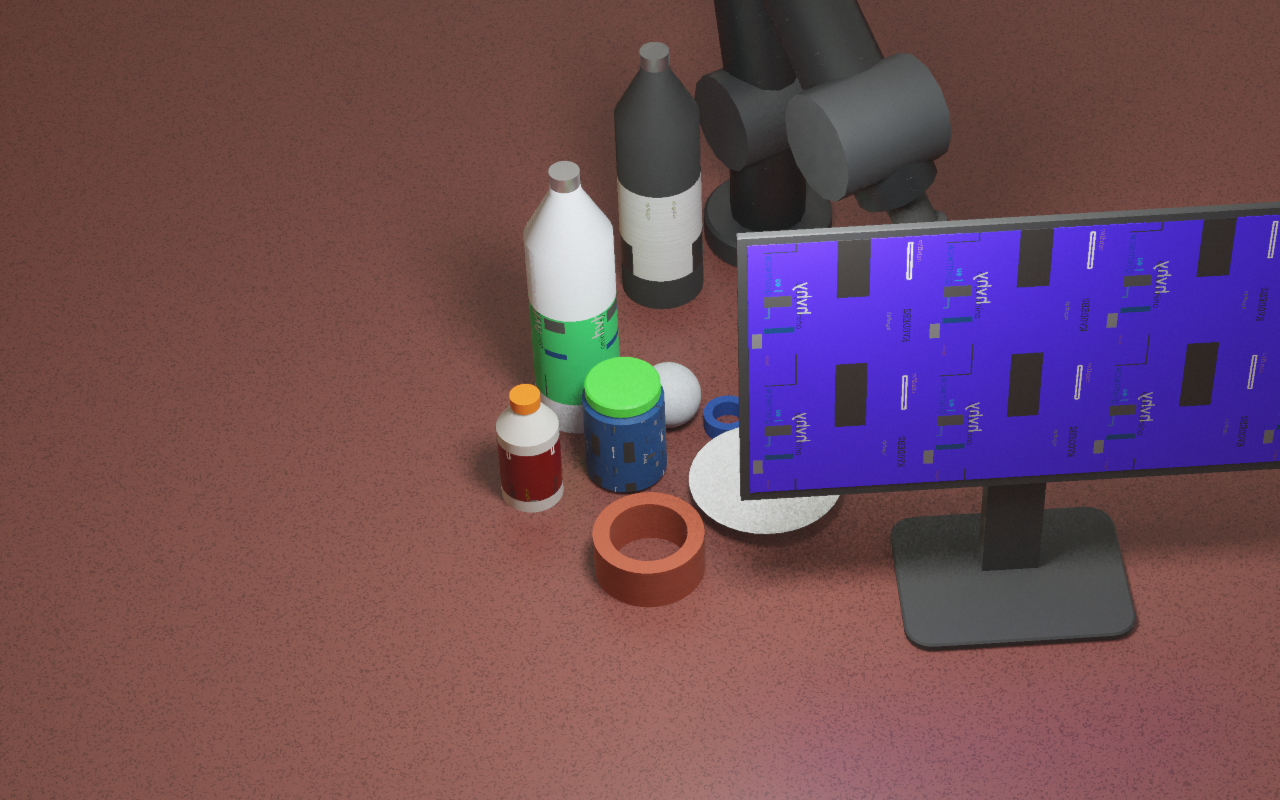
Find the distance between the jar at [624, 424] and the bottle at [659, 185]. 0.9 ft.
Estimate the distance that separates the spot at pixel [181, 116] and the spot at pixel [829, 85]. 3.2 ft.
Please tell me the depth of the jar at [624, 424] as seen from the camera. 9.2 ft.
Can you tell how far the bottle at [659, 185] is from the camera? 9.7 ft.
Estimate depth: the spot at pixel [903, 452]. 8.7 ft.
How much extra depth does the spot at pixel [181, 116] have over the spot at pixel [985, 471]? 2.2 ft.
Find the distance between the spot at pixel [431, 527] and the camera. 9.4 ft.
